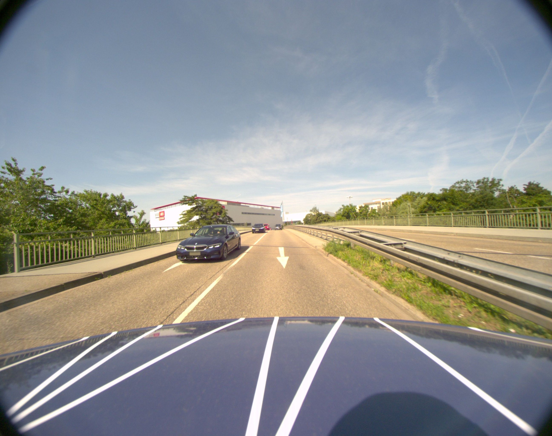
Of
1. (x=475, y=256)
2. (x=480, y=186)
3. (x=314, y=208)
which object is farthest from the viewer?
(x=314, y=208)

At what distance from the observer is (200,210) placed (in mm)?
45802

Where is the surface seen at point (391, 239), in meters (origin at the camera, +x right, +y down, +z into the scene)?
(7.68, 1.31, 12.97)

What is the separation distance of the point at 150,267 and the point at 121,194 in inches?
2262

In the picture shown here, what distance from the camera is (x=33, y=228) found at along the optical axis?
9.84m

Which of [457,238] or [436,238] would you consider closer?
[457,238]

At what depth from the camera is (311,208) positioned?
7319 centimetres

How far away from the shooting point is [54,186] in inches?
613

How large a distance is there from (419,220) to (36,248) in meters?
30.2

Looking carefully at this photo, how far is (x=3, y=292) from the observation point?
4690 millimetres

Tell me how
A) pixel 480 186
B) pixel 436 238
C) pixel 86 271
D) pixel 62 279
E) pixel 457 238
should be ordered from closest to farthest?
pixel 62 279 < pixel 86 271 < pixel 457 238 < pixel 436 238 < pixel 480 186

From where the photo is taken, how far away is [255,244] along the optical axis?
14013 millimetres

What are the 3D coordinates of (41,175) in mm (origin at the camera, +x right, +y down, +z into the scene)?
(-16924, -3219, 13942)

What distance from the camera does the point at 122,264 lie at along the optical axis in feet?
24.5

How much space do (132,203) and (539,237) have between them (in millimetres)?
71018

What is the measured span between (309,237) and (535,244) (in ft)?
38.1

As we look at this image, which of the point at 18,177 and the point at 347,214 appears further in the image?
the point at 347,214

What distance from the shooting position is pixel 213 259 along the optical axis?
7.20 metres

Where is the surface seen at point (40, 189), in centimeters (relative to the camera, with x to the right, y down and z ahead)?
(-1532, -200, 1253)

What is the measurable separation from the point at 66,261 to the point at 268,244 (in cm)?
962

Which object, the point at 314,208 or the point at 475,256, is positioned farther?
the point at 314,208

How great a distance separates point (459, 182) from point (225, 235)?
6541cm

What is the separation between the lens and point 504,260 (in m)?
6.37
